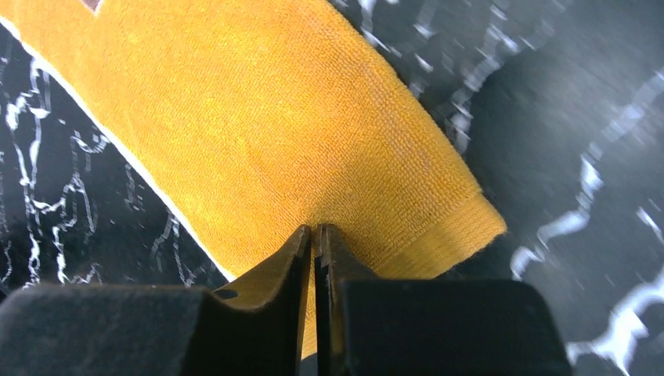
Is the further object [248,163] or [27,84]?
[27,84]

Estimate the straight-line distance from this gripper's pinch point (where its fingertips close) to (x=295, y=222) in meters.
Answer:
0.009

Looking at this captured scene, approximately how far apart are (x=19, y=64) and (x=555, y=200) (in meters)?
0.307

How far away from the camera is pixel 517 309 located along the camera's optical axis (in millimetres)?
33

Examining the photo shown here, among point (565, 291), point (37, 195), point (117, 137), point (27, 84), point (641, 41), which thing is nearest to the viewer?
point (641, 41)

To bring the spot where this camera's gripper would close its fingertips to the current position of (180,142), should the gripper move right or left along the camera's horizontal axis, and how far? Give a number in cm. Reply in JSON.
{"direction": "left", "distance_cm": 6.8}

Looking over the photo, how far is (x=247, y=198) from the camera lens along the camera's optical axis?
6.29 inches

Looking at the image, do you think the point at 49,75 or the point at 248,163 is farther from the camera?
the point at 49,75

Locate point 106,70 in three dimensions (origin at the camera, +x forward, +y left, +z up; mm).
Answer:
(181, 122, 65)

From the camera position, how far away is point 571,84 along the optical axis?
0.340 feet

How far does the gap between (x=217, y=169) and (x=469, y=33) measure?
0.121m

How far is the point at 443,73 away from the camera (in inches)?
4.62

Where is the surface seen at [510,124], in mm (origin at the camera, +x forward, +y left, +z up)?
(113, -60, 22)

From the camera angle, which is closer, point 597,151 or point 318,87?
point 597,151

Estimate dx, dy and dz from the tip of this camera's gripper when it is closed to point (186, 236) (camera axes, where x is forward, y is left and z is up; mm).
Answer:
(46, 76, -9)

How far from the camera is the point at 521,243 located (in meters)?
0.122

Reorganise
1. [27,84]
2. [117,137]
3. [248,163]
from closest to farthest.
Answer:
[248,163], [117,137], [27,84]

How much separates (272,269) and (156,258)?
0.154 meters

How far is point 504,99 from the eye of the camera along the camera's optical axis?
112 mm

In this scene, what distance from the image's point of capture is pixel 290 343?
0.327ft

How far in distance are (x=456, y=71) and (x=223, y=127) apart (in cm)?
10.1

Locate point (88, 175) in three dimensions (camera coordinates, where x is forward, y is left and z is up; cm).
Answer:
(21.8, 15.8, 1.1)

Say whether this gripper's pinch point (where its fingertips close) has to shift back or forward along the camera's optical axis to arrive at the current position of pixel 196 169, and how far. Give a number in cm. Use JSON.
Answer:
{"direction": "forward", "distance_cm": 2.1}

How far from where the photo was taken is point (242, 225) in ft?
0.545

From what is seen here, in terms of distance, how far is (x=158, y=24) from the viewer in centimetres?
15.7

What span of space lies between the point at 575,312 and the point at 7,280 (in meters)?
0.437

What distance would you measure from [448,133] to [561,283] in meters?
0.067
